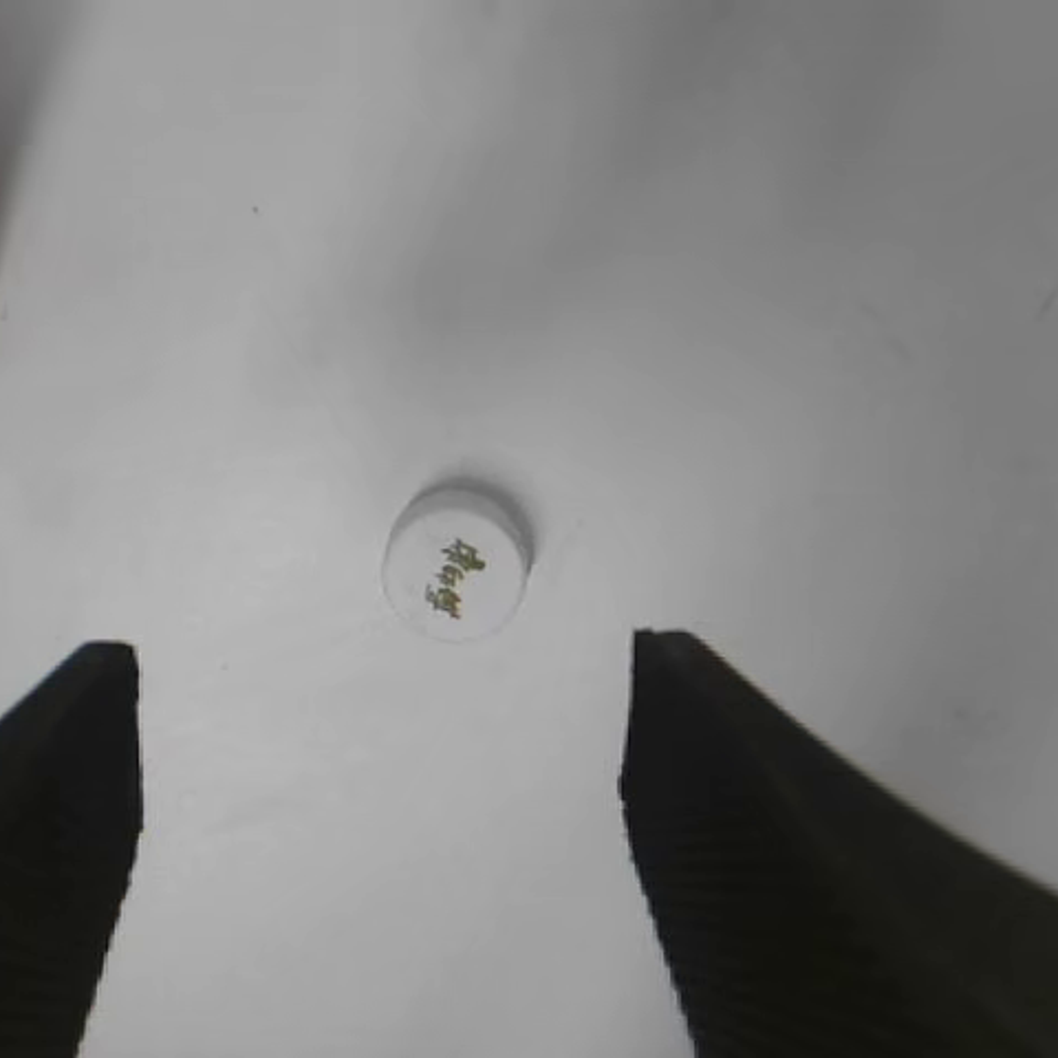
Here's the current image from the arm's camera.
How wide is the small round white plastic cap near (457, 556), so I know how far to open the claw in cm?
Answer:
2.5 cm
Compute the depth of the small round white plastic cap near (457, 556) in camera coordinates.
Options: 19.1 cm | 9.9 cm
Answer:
19.1 cm
